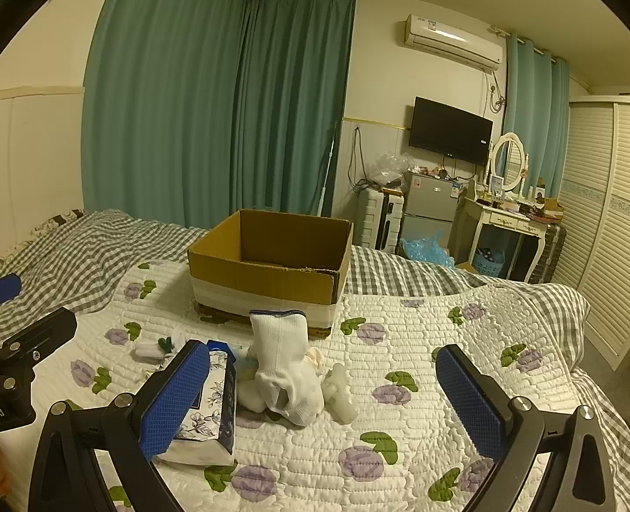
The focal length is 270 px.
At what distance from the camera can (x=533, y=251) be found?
1.809m

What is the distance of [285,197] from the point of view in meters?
2.318

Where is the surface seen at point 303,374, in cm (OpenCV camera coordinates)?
(-1.2, 12.0, 25.9)

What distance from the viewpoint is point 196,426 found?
0.604 ft

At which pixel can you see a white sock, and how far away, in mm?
(282, 368), 253 mm

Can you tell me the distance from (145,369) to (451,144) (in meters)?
2.345

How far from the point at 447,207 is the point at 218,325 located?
1.848 m

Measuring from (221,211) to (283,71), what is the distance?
4.349ft

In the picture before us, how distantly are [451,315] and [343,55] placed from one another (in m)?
2.258

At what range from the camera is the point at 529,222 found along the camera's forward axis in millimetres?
1664

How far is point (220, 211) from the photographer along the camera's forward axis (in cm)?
216.5

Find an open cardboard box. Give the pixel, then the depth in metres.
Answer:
(271, 274), 0.336 metres

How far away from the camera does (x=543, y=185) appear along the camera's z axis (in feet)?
6.022

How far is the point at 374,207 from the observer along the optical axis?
1816 mm

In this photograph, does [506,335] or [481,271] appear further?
[481,271]

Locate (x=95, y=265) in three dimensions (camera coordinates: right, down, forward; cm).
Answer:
(-43.8, 1.4, 41.4)

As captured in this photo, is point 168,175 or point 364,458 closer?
point 364,458

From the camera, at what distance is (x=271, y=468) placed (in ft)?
0.669

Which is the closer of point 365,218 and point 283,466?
point 283,466
